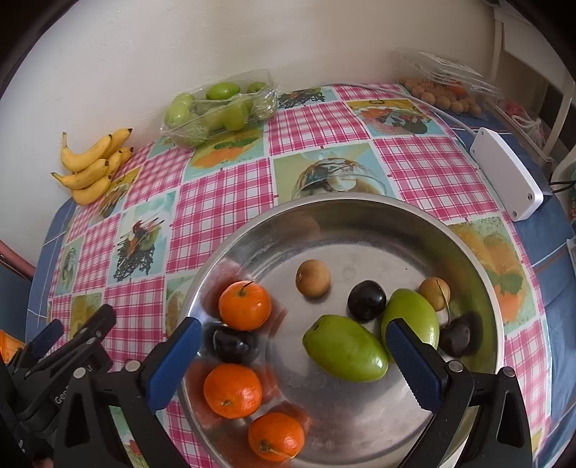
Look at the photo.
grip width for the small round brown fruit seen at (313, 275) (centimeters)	2.5
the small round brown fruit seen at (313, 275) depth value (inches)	6.0
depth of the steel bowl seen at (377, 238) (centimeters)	17.0
